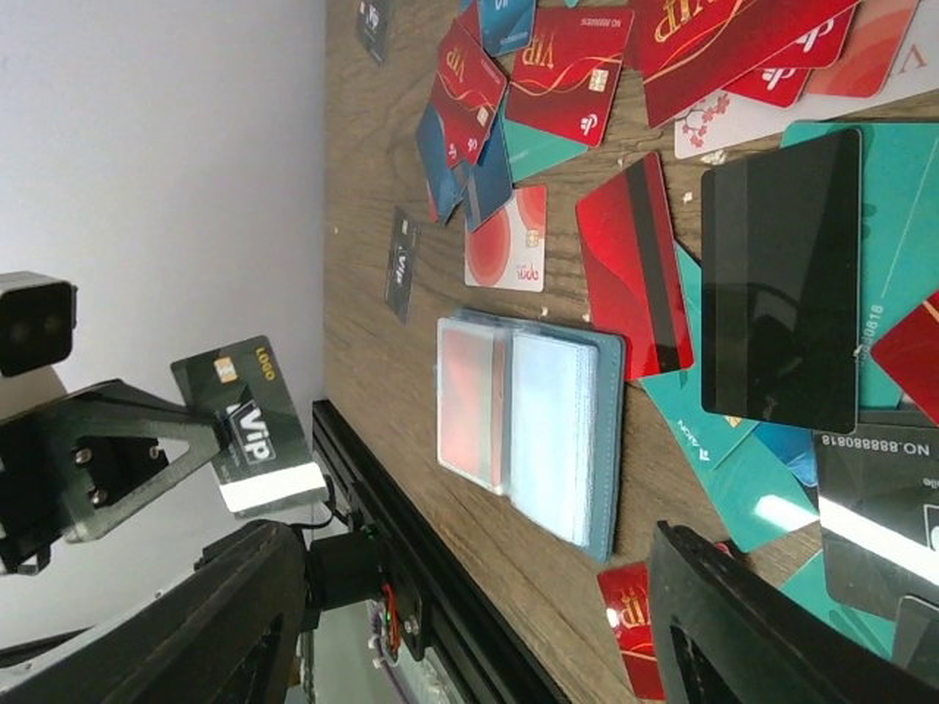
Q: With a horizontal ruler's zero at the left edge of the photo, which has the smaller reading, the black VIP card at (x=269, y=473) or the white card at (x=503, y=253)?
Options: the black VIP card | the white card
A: the black VIP card
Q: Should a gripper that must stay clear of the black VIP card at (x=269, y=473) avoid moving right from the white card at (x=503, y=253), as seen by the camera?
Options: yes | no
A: no
